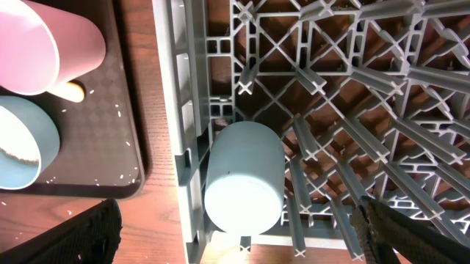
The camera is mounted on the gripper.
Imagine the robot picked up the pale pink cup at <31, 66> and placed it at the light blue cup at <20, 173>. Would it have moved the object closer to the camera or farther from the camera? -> Farther
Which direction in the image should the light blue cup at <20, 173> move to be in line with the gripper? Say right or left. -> Right
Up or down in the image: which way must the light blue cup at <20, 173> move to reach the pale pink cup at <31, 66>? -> Up
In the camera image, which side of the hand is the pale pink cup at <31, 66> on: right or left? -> Left
